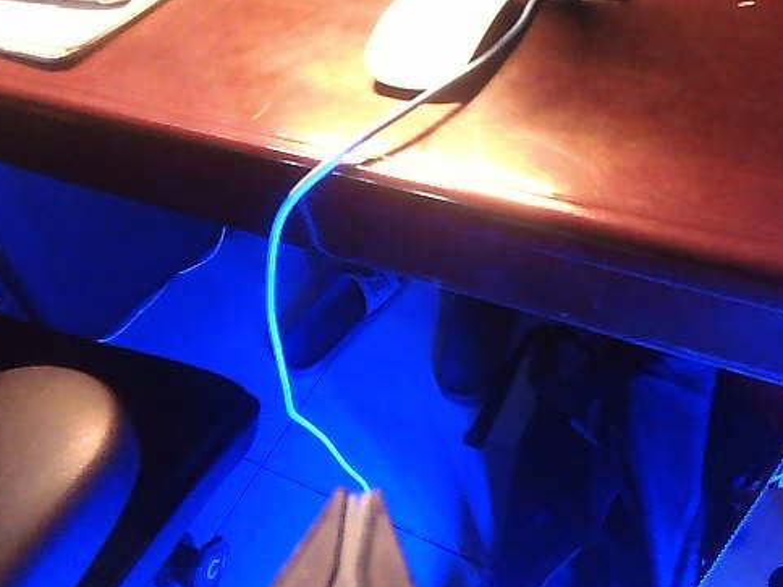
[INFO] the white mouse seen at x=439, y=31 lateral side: Right.
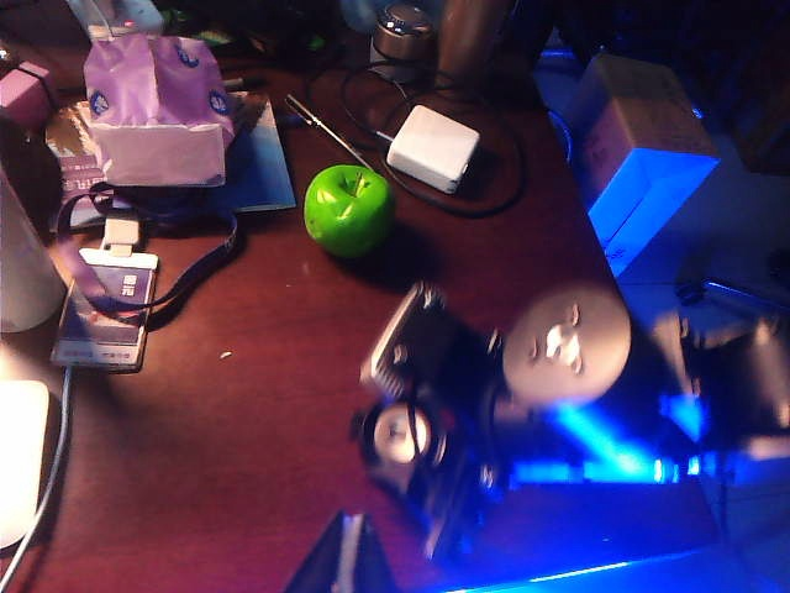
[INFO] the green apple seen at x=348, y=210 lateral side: Left.
